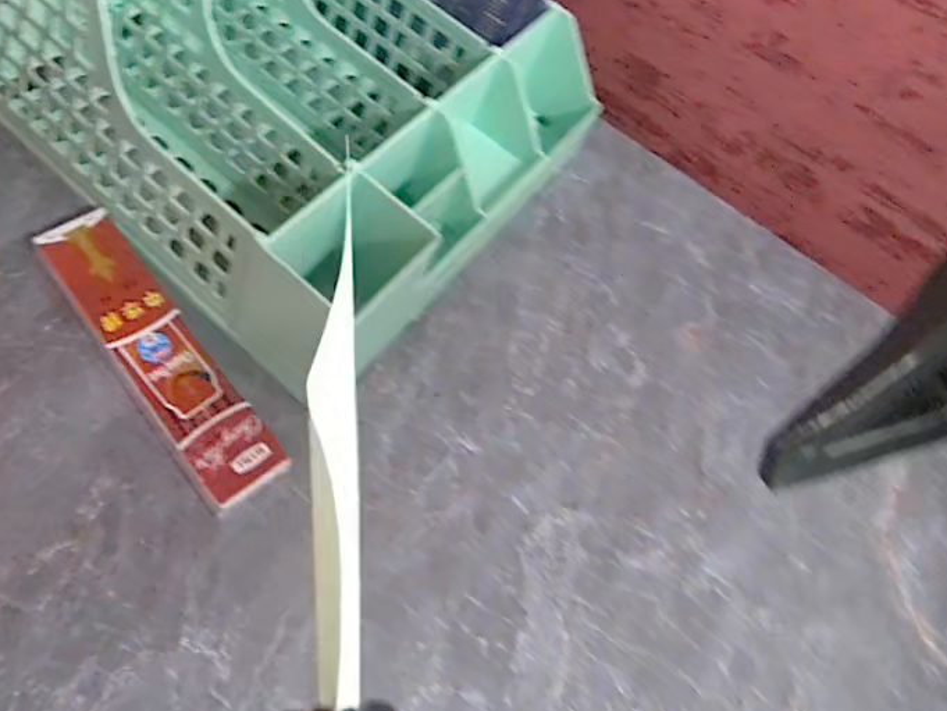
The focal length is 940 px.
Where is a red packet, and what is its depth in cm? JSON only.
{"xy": [228, 452], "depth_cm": 49.9}
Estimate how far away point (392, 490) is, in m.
0.52
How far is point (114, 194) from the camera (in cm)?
57.5
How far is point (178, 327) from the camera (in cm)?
53.9
